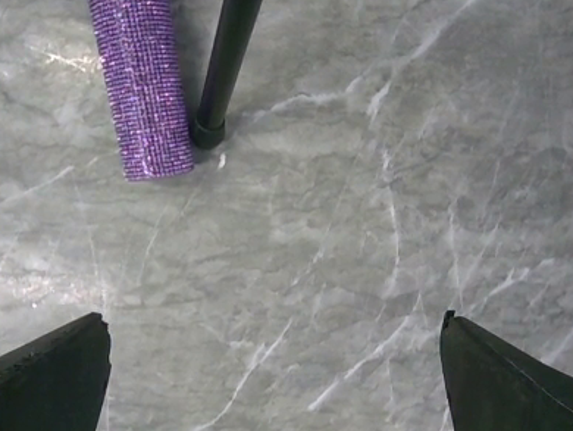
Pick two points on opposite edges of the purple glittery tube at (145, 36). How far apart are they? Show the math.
Real size ≈ 3.7 cm
Endpoints: (97, 44), (174, 32)
Apparent size = sqrt((174 - 97)^2 + (44 - 32)^2) = 78 px
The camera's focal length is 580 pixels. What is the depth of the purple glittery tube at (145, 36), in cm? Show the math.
Depth = focal length * real size / apparent size = 580 * 3.7 / 78 = 27.5 cm
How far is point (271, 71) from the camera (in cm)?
31.3
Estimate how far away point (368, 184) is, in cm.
32.6
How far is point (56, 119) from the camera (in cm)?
31.4
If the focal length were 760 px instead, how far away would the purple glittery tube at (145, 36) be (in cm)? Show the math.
Depth = focal length * real size / apparent size = 760 * 3.7 / 78 = 36.1 cm
